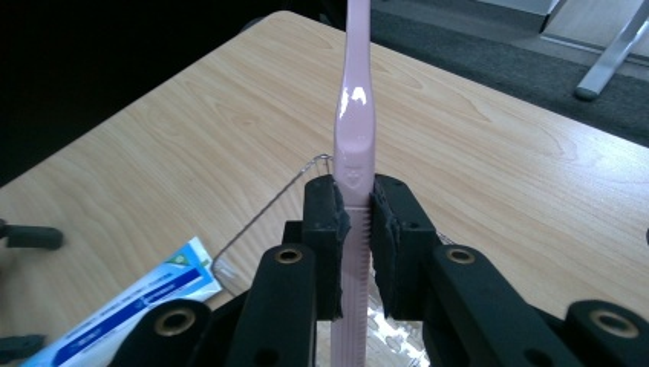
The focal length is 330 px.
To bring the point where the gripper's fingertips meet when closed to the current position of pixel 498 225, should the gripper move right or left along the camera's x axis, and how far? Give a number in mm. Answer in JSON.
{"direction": "right", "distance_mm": 135}

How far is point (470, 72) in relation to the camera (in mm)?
1253

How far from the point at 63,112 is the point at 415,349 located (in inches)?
27.98

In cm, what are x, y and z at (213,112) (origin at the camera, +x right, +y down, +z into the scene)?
(-13.5, -8.6, 40.6)

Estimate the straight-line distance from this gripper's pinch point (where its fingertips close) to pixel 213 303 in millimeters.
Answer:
206

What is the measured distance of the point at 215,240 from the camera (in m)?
0.304

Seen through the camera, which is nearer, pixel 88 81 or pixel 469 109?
pixel 469 109

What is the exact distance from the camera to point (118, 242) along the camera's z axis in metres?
0.318

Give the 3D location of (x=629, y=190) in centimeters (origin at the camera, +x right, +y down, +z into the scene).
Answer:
(25.4, 0.6, 27.5)

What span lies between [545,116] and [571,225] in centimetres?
12.2

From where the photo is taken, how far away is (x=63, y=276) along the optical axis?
12.07 inches

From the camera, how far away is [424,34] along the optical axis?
1.429m

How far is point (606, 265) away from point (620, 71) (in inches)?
51.04

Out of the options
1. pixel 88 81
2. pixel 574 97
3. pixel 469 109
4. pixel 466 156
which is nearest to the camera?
pixel 466 156

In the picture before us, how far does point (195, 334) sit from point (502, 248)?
0.266m

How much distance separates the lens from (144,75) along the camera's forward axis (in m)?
0.680

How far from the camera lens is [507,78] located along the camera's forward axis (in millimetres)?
1206

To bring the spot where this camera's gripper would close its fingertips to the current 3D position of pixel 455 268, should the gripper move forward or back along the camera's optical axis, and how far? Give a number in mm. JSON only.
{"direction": "back", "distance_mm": 47}

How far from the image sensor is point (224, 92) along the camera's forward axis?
426 mm

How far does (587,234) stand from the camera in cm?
25.9

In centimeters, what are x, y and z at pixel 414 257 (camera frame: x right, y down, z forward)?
(2.0, 1.7, 7.5)

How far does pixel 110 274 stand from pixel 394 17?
1.585 metres

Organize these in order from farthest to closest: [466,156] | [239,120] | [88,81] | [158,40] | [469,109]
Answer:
[158,40] → [88,81] → [239,120] → [469,109] → [466,156]

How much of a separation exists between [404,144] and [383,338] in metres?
0.185

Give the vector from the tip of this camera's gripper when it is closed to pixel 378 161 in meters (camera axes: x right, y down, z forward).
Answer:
(0.045, -0.028, 0.216)

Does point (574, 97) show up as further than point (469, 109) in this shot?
Yes

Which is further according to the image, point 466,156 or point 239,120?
point 239,120
